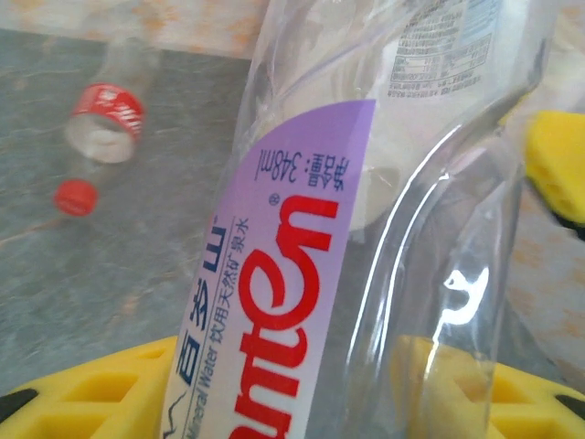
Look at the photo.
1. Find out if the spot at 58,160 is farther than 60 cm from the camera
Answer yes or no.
No.
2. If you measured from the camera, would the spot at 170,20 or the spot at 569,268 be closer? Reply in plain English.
Should be the spot at 170,20.
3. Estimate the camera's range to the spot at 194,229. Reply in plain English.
Close to 37.8 cm.
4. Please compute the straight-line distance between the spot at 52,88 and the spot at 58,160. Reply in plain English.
9.8 cm or so.
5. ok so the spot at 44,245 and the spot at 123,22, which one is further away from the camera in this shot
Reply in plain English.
The spot at 123,22 lies farther out.
